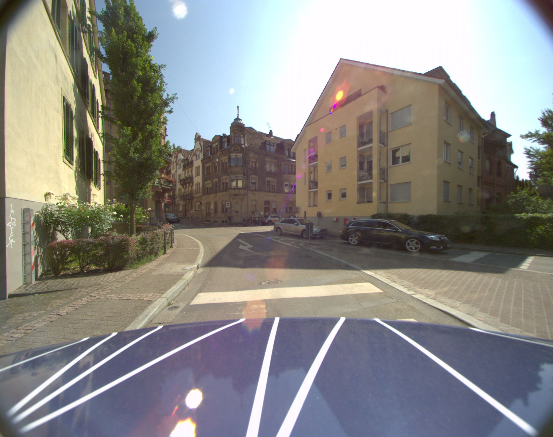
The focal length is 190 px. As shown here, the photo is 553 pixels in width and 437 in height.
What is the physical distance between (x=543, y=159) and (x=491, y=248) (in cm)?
1216

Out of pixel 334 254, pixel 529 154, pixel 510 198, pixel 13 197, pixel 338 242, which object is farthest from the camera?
pixel 529 154

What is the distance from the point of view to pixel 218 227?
78.3 feet

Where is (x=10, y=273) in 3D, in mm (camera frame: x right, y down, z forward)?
(-4828, 950, 3517)

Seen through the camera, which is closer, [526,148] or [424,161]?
[424,161]

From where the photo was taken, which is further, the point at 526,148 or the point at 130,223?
the point at 526,148

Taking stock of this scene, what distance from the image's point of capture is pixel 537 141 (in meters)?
13.4

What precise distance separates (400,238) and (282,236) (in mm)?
8791

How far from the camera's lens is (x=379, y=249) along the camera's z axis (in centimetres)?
985

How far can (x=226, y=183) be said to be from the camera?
104 ft

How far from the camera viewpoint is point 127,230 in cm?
1109

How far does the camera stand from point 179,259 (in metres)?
7.17

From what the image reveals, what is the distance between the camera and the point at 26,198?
402 cm

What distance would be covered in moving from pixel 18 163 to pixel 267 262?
6.38m

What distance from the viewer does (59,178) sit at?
5.64 metres

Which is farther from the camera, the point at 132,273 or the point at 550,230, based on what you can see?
the point at 550,230

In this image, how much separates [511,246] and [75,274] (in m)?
17.0

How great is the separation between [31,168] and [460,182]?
75.9ft

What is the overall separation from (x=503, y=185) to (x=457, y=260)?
24.6m

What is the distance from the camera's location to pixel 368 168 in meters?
17.0

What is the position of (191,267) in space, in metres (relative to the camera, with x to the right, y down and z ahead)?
(-2.73, 1.47, 6.16)

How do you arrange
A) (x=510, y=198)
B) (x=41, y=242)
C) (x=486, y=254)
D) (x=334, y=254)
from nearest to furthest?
(x=41, y=242) < (x=334, y=254) < (x=486, y=254) < (x=510, y=198)

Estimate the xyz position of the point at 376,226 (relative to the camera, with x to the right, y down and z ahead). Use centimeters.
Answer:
(499, 28, 976)
